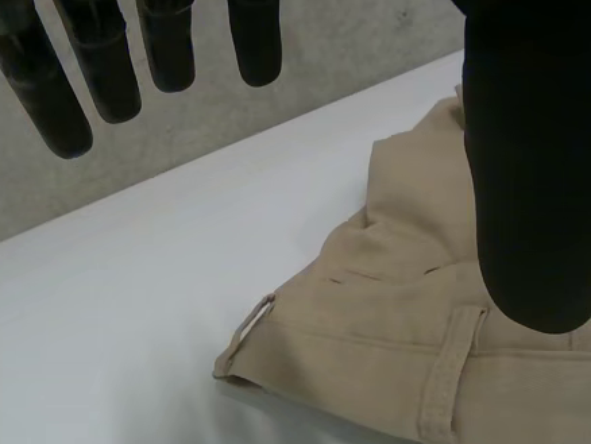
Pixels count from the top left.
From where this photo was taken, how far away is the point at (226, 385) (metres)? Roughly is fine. 0.31
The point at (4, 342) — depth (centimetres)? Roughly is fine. 43
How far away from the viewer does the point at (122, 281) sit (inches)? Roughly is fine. 19
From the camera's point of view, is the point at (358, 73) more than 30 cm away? Yes.
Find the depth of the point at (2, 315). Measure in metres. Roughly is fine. 0.48
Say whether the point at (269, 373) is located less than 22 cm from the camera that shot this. No.
